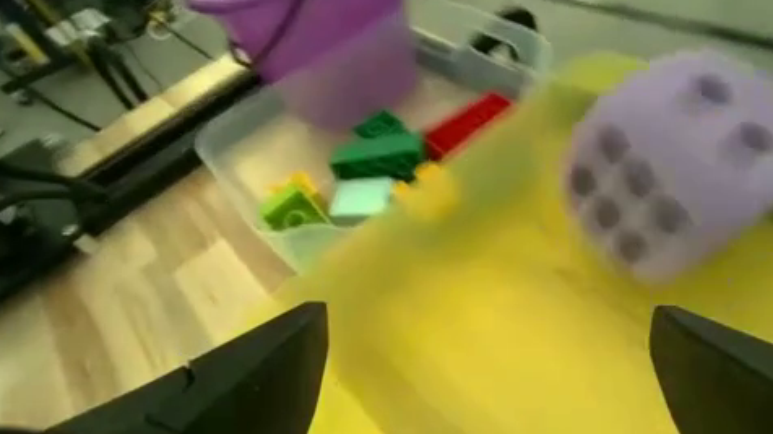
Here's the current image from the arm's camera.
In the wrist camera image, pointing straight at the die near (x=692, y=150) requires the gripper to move up.
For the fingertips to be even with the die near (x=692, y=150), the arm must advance 10.7 centimetres.
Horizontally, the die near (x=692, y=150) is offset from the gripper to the right.
